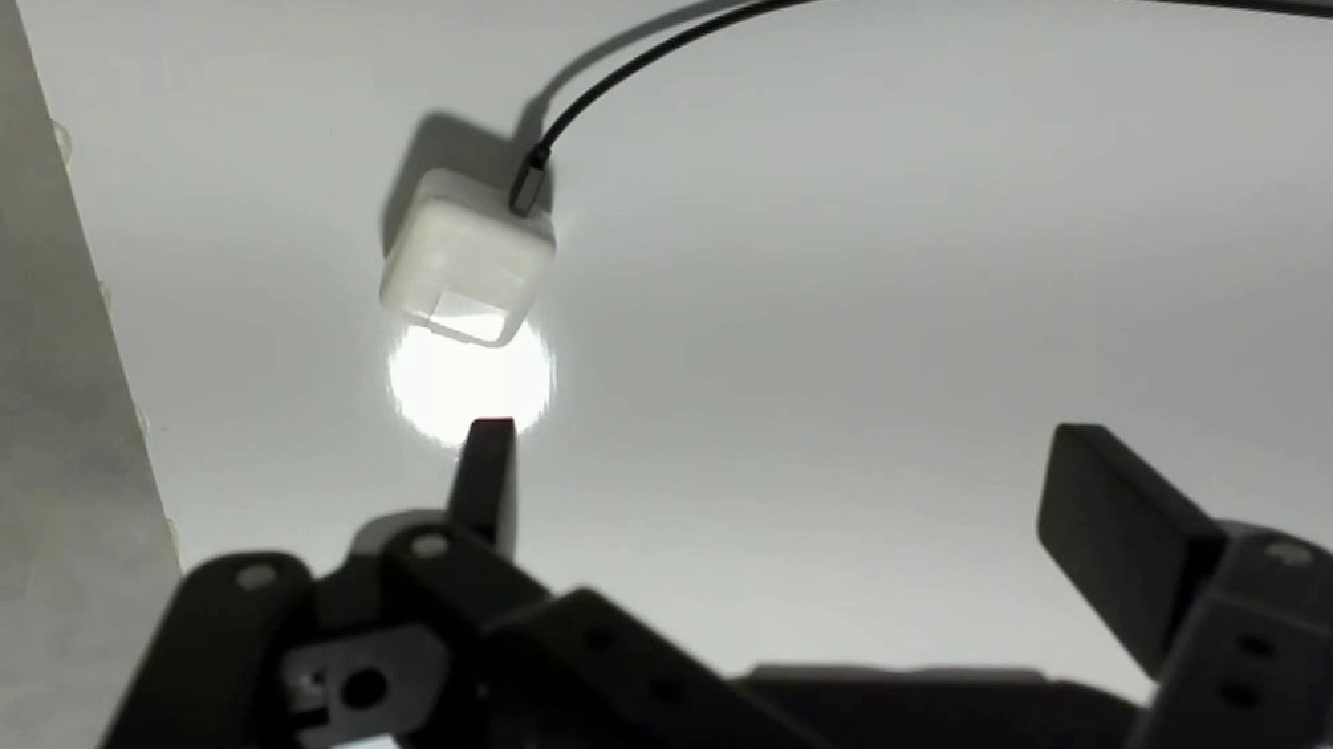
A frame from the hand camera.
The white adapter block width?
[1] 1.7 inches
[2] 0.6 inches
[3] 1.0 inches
[1] 1.7 inches
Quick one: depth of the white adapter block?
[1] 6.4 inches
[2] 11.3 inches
[2] 11.3 inches
